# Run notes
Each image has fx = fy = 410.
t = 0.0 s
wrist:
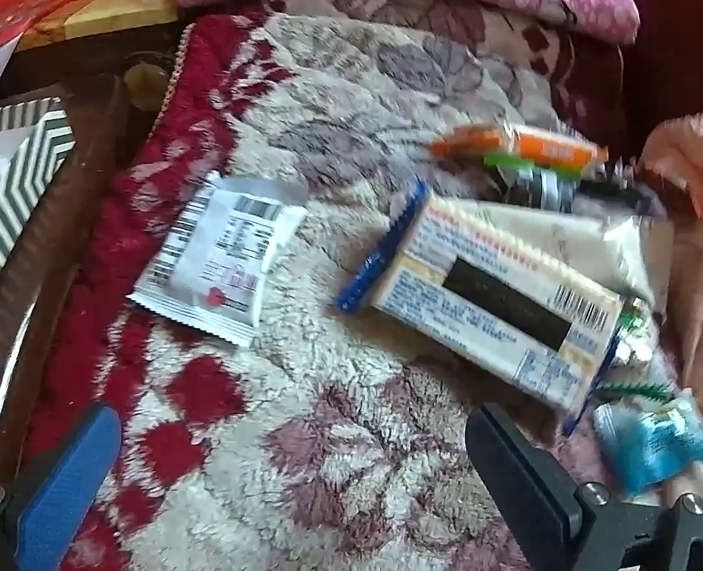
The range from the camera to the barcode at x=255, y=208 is 18.5 centimeters.
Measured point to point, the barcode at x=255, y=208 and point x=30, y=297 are 12.3 centimeters apart.
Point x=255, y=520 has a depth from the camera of 12.6 centimeters.
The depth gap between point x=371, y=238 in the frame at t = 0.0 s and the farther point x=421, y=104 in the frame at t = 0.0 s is 9.4 centimeters.
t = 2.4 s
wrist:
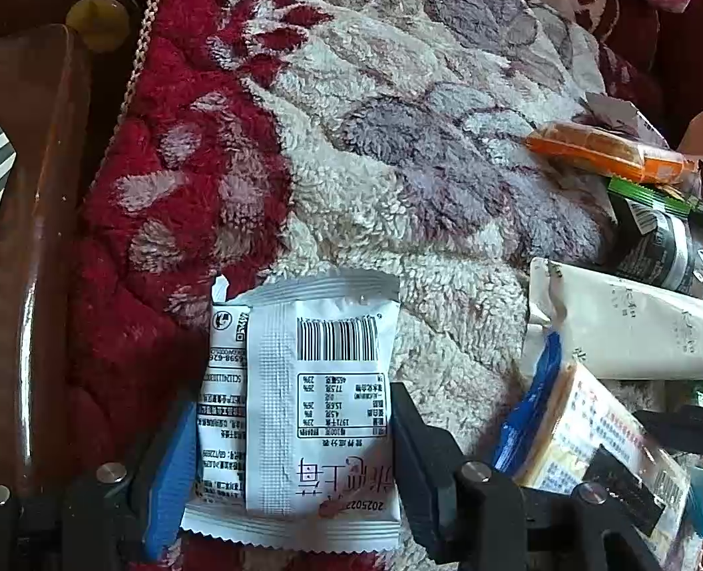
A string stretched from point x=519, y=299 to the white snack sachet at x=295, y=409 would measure 9.9 centimeters.
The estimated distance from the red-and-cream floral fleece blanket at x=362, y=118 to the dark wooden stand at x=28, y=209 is 14.4 centimeters.
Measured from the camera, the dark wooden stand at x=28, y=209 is 11.5 centimeters away.
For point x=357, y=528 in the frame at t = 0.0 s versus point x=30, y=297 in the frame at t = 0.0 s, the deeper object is point x=30, y=297 in the frame at t = 0.0 s.
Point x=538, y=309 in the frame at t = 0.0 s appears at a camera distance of 15.9 centimeters.
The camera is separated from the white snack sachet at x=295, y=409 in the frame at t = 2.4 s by 10.1 centimeters.
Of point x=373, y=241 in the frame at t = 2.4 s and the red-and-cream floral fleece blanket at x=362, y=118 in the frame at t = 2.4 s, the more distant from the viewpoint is the red-and-cream floral fleece blanket at x=362, y=118 in the frame at t = 2.4 s.
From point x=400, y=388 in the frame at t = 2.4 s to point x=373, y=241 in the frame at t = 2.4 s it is 5.2 centimeters.
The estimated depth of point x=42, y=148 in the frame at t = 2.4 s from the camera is 12.4 centimeters.
